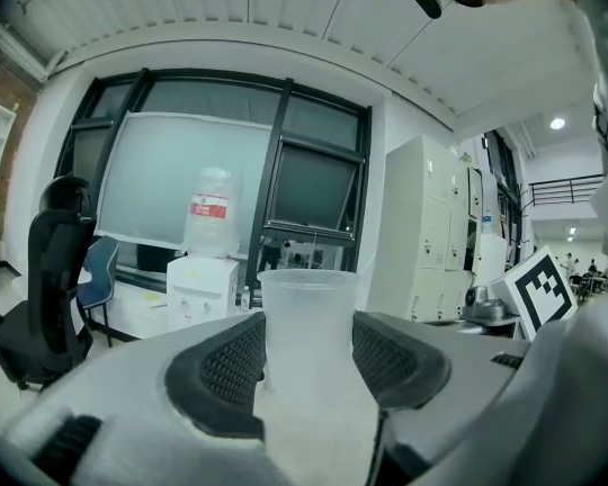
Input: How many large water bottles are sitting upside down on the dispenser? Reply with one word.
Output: One
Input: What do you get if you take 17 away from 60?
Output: It's 43.
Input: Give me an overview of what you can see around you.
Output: A translucent plastic cup is between the dark textured pads of my gripper, in an indoor room with large dark-framed windows. Behind it are a white water dispenser with a big bottle on top and a black office chair to the left. To the right are pale lockers and a tilted board with a black-and-white square marker.
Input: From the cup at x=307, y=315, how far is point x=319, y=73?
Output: 6.5 feet
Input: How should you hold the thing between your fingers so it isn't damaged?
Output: Grip it lightly and keep it upright, since thin plastic can buckle if squeezed hard.
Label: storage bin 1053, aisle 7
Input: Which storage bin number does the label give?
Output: The label gives storage bin number 1053.
